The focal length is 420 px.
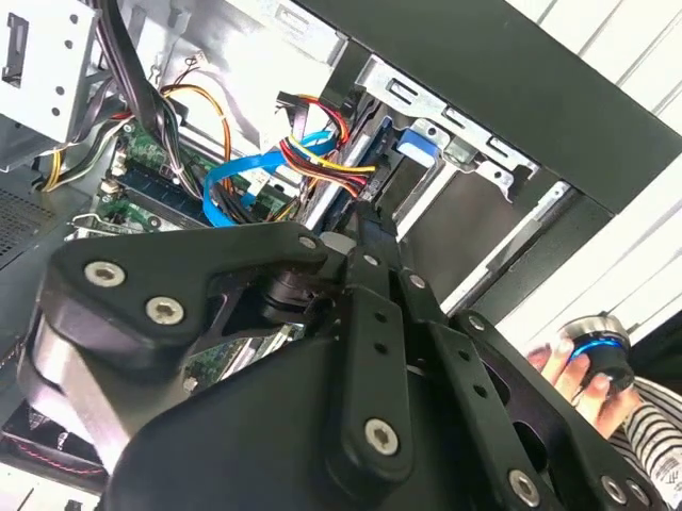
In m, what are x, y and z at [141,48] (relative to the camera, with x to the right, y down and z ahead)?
(-0.122, -0.127, 0.259)

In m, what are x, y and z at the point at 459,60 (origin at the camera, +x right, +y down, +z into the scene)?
(0.043, -0.068, 0.148)

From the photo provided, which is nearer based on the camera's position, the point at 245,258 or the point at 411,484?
the point at 411,484

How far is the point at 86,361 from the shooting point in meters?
0.065

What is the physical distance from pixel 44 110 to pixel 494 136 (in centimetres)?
18.8

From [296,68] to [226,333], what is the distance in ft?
0.870

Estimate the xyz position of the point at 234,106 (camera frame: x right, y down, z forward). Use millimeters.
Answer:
(-82, -115, 331)

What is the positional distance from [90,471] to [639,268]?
0.510 metres

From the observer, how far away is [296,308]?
0.111m

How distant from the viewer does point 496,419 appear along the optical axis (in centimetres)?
7.7

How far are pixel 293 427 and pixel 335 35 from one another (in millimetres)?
134

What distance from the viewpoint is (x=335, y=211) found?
213 millimetres

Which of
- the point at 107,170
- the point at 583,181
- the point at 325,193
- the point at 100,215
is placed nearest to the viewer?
the point at 583,181

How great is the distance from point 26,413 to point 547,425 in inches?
15.82

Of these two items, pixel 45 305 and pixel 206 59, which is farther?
pixel 206 59

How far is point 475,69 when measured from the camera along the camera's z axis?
0.490 ft

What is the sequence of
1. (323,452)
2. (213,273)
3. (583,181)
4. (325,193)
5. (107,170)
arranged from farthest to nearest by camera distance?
(107,170) > (325,193) > (583,181) > (213,273) > (323,452)

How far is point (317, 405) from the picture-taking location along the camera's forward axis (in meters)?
0.071

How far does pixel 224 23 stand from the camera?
0.300m

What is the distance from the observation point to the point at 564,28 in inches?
11.62

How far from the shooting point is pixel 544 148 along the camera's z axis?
162mm

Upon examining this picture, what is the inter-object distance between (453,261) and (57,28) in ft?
0.756

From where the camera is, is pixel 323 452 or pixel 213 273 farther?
pixel 213 273
